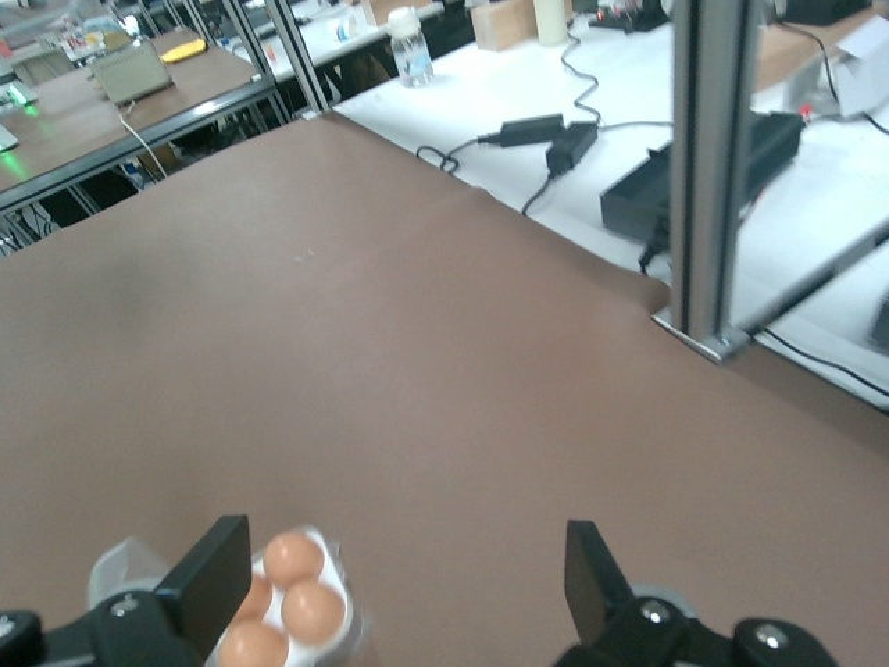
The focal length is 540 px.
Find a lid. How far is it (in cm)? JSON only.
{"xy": [403, 24], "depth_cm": 120.9}
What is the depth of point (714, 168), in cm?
37.6
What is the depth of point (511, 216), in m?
0.75
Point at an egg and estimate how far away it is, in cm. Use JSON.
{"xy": [313, 607], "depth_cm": 36.1}
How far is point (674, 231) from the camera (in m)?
0.44
